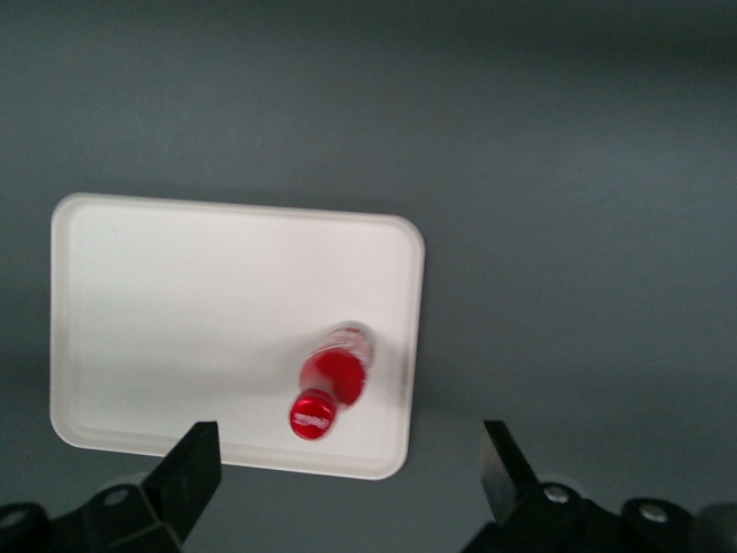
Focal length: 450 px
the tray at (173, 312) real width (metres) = 0.255
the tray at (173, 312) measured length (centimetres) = 36.5
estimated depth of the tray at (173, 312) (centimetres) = 43.5
